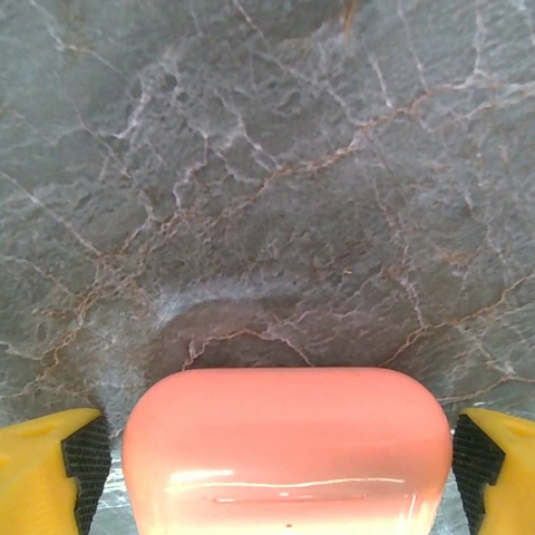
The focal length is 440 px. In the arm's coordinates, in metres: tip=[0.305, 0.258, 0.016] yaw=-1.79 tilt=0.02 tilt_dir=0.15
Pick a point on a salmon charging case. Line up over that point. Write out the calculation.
Salmon charging case: pixel (287, 446)
Spot straight below the gripper: (280, 427)
Gap right in the image ≈ 0.001 m
Gap up in the image ≈ 0.015 m, after correcting for the viewing angle (in raw pixels, the point is below the landing spot)
Image right, in the arm's axes = (cos(yaw), sin(yaw)) = (cos(-1.79), sin(-1.79)) = (-0.217, -0.976)
Image up, in the arm's axes = (-sin(yaw), cos(yaw)) = (0.976, -0.217)
Move = gap right × image right + gap up × image up = 0.001 × (-0.217, -0.976) + 0.015 × (0.976, -0.217) = (0.014, -0.004) m
Goal = tip + move = (0.305, 0.258) + (0.014, -0.004) = (0.319, 0.254) m
Distance to move = √(0.014² + (-0.004)²) = 0.015 m
Lined up already (within 0.02 m)? 0.015 < 0.02, so yes
